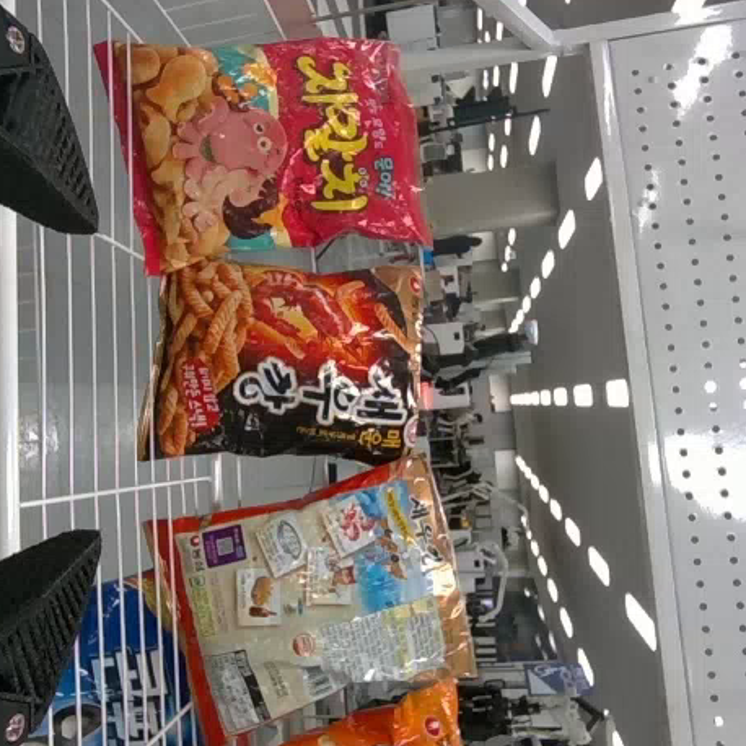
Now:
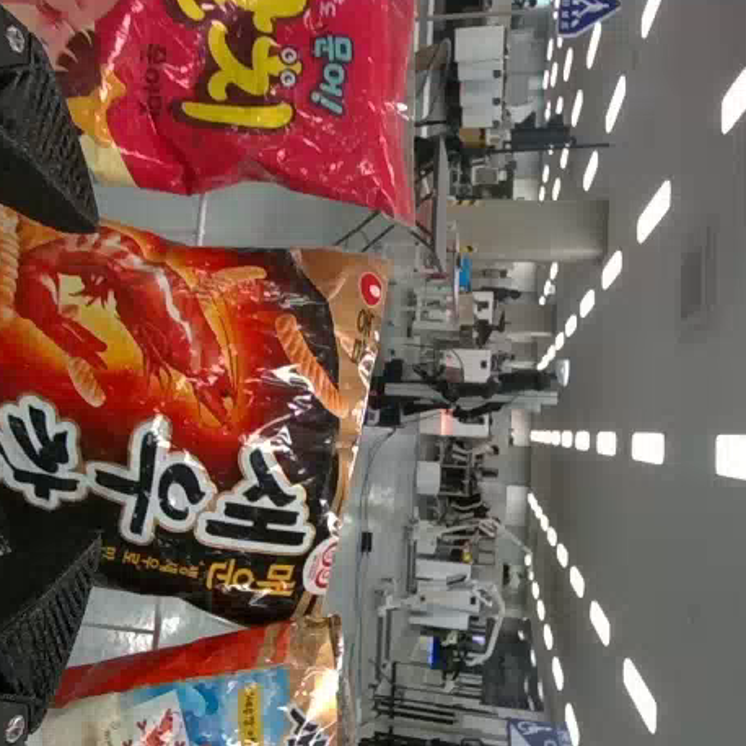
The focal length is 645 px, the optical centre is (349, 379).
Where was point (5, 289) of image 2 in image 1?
[247, 308]
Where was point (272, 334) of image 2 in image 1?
[374, 314]
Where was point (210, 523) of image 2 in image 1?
[359, 411]
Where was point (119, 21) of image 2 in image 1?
[284, 170]
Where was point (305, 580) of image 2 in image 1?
[405, 439]
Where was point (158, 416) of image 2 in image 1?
[329, 360]
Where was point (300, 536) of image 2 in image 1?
[400, 415]
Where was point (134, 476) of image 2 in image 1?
[322, 391]
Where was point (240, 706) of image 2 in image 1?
[386, 498]
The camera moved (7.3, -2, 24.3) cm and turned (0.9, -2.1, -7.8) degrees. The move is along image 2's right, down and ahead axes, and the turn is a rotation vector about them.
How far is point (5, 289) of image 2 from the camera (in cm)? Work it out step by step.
Match in image 1: (247, 308)
Lens distortion: small
With the camera's turn undone = (247, 308) rotated by (-0.9, 2.1, 7.8) degrees = (281, 307)
Shift in x = 281 - 5 = 276 px
Pixels from centre = 281 - 349 = -68 px
Depth = (focal length * move right - pixels from centre * move ahead) / shift = (645 * 7.3 - (-68) * 24.3) / 276 = (4708.5 - (-1652.4)) / 276 = 6360.9 / 276 = 23.0 cm
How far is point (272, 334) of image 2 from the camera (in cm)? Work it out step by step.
Match in image 1: (374, 314)
Lens distortion: small
With the camera's turn undone = (374, 314) rotated by (-0.9, 2.1, 7.8) degrees = (406, 330)
Shift in x = 406 - 272 = 134 px
Pixels from centre = 406 - 349 = 57 px
Depth = (focal length * move right - pixels from centre * move ahead) / shift = (645 * 7.3 - 57 * 24.3) / 134 = (4708.5 - 1385.1) / 134 = 3323.4 / 134 = 24.8 cm
